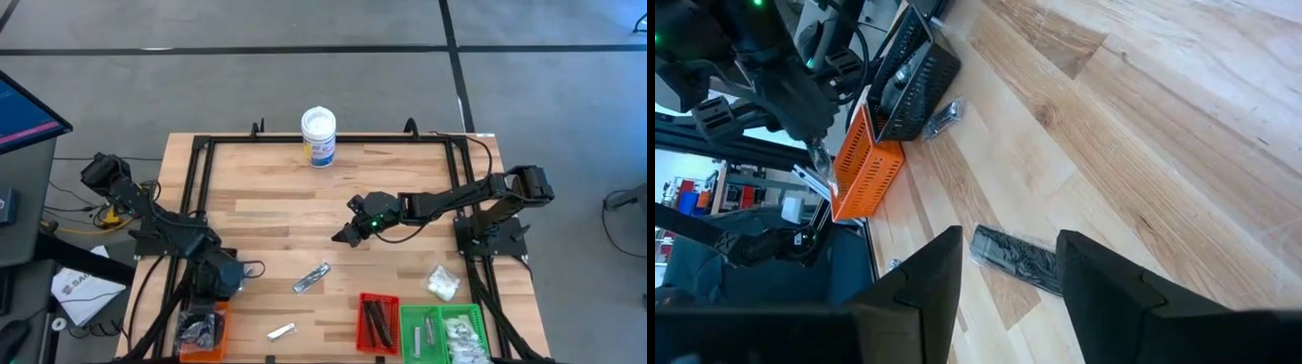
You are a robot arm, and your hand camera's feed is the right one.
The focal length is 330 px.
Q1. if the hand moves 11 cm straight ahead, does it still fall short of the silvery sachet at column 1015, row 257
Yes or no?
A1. Yes

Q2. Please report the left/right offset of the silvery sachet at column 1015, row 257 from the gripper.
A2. Right 1.8 cm

